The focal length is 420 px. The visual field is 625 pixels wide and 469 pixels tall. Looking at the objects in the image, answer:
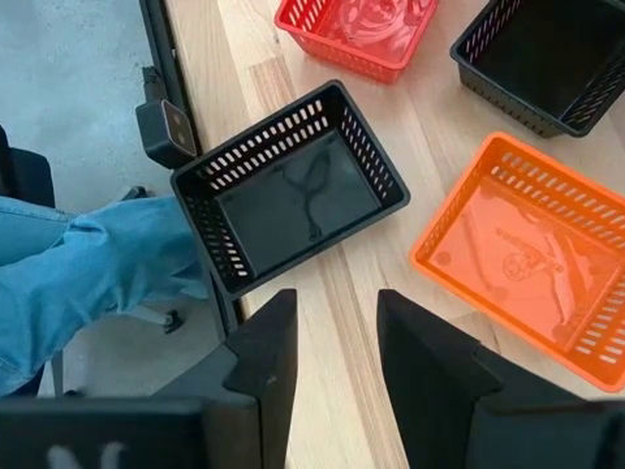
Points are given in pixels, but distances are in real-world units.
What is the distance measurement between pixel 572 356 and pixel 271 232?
0.254 metres

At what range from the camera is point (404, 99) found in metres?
0.378

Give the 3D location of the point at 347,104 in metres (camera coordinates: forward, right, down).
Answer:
(0.328, 0.026, -0.100)

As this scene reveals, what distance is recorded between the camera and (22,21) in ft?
4.743

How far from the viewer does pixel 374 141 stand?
12.42 inches

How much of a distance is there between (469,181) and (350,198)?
9.8cm

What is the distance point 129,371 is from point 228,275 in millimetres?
1037

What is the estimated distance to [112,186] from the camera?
1.270 metres

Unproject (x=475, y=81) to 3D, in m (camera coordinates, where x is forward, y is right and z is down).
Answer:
(0.338, 0.130, -0.122)

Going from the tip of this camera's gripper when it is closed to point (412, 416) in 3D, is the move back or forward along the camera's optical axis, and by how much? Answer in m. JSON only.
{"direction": "back", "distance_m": 0.026}

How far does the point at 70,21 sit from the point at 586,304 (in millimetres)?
1687

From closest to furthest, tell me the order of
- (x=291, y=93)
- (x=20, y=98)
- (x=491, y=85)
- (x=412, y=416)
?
(x=412, y=416), (x=491, y=85), (x=291, y=93), (x=20, y=98)

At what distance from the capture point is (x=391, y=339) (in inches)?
3.69

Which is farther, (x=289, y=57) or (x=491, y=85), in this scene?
(x=289, y=57)

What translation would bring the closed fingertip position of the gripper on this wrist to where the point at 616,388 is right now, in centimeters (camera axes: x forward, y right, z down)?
(15.7, 18.2, 7.8)

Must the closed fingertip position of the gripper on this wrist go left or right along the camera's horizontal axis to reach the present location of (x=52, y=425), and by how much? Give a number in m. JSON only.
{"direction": "left", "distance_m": 0.029}

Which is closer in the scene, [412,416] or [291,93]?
[412,416]

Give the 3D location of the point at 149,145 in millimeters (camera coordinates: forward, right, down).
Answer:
(342, -134, -73)

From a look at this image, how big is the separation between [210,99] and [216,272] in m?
0.185

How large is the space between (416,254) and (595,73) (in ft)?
0.747

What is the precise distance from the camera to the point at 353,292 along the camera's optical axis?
14.18 inches

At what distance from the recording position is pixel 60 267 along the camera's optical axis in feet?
1.574

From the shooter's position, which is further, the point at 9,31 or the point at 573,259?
the point at 9,31

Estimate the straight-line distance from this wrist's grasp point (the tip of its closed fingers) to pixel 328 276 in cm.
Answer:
25.7

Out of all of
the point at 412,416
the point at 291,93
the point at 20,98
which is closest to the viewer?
the point at 412,416

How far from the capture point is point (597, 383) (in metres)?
0.271

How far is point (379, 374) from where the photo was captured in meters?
0.347
